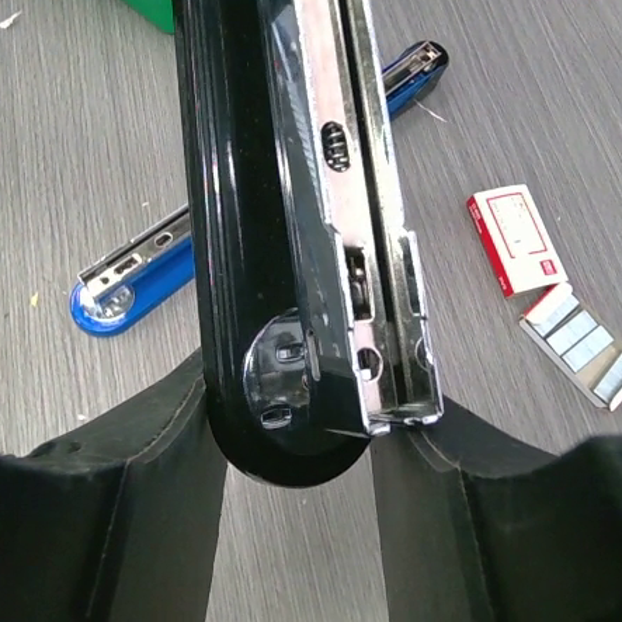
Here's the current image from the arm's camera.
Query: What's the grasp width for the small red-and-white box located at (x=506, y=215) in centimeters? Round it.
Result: roughly 4 centimeters
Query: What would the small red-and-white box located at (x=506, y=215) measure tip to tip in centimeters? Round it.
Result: That's around 7 centimeters.
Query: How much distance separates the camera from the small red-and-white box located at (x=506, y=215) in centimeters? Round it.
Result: Somewhere near 34 centimeters.
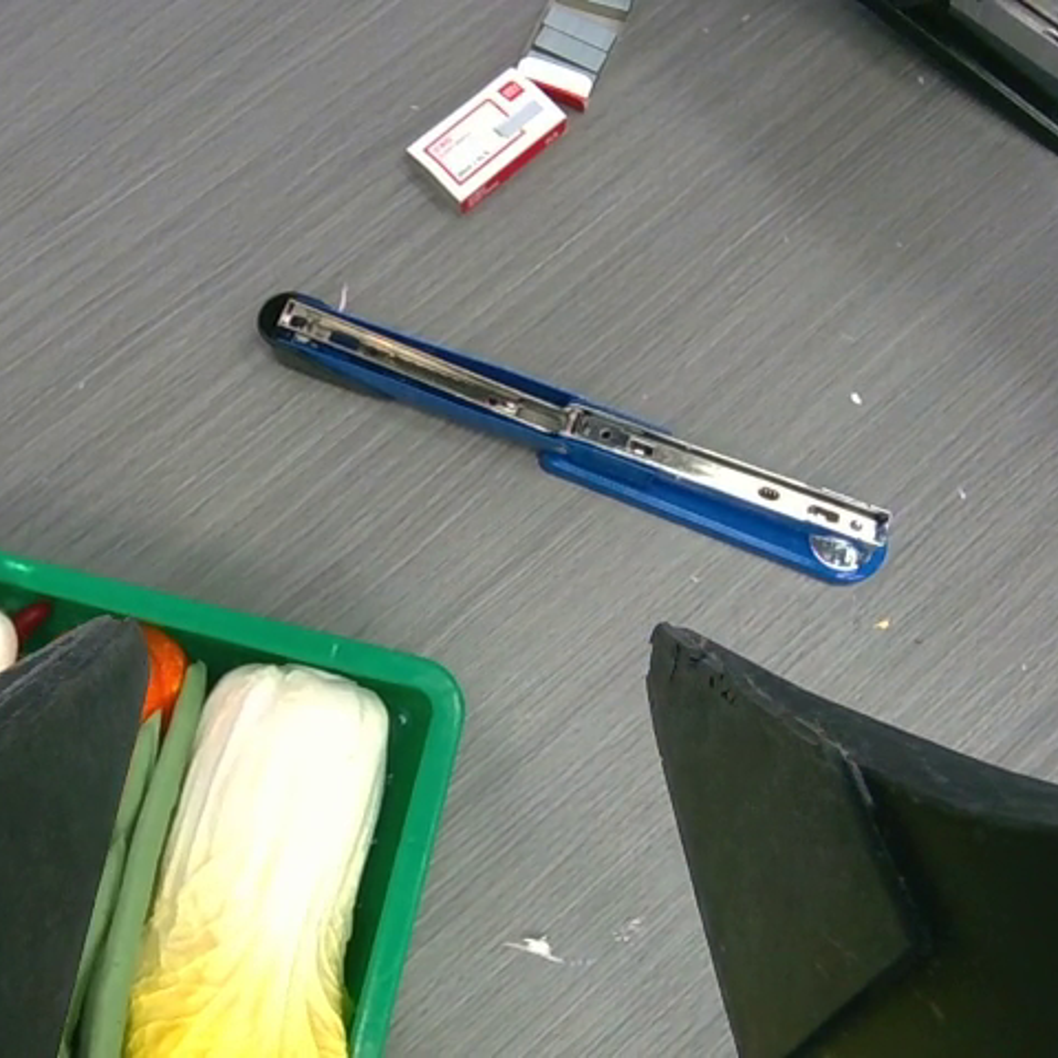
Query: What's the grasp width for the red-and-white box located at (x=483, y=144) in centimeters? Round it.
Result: roughly 4 centimeters
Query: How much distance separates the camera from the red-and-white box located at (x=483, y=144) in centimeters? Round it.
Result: Somewhere near 41 centimeters.
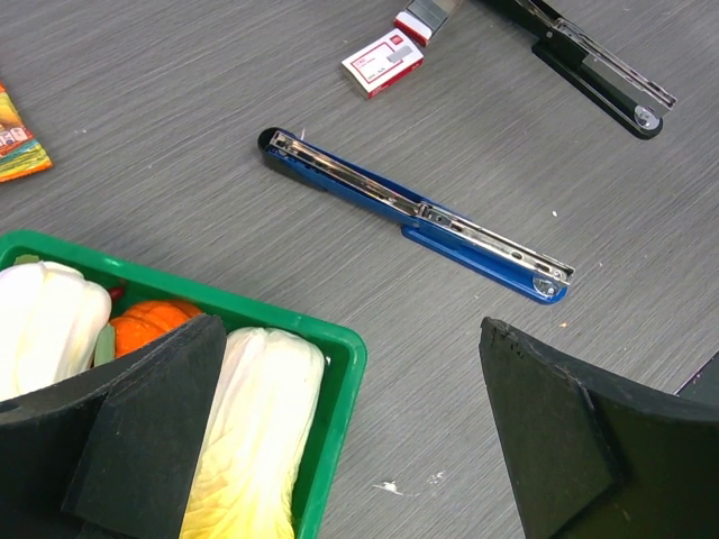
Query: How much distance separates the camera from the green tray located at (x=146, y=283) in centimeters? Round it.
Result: Somewhere near 28 centimeters.
